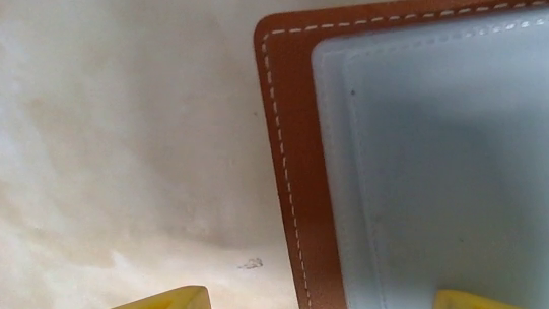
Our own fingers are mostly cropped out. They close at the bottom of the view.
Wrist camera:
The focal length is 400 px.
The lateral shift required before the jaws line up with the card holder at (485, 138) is 1.3 inches right.
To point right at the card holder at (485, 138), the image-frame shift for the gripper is up.
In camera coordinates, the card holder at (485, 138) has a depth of 3.1 inches.
